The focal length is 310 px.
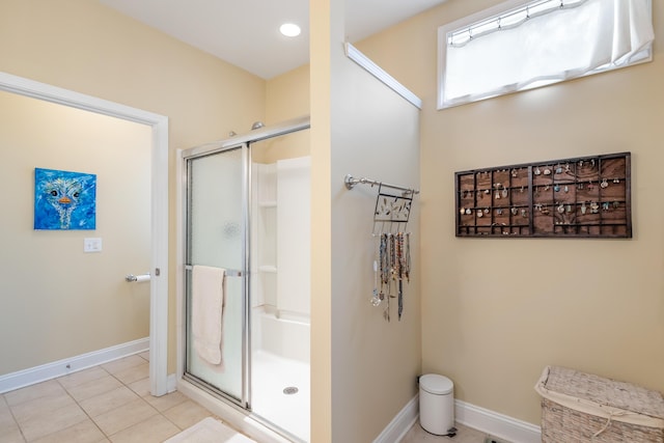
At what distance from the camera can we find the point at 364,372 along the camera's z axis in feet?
5.11

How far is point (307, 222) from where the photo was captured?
8.48 feet

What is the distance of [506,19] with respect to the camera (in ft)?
6.09

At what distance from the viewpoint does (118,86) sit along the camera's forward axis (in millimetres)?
2137

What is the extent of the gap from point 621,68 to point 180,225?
2891mm

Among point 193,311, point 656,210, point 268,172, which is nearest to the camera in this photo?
point 656,210

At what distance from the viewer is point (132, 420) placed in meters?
1.98

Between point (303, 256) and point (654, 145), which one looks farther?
point (303, 256)

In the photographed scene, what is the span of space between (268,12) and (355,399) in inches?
99.3

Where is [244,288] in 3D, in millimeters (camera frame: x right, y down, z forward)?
(-581, 447, 2029)

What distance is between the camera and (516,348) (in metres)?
1.80

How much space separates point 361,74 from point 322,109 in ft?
1.18

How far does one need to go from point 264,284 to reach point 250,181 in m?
1.19

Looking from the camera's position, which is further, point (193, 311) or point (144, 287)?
point (144, 287)

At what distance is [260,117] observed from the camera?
320cm

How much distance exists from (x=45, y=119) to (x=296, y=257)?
7.93 ft

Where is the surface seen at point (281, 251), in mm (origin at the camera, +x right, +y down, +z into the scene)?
(-450, 269, 2738)

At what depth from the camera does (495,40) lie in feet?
6.16

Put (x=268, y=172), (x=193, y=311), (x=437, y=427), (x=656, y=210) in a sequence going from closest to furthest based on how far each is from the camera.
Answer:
(x=656, y=210)
(x=437, y=427)
(x=193, y=311)
(x=268, y=172)

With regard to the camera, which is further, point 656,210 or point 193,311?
point 193,311

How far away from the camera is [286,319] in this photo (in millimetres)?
2680

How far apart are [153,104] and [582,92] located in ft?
9.10

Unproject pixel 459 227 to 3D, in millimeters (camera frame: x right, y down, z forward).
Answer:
(825, 40, 1986)
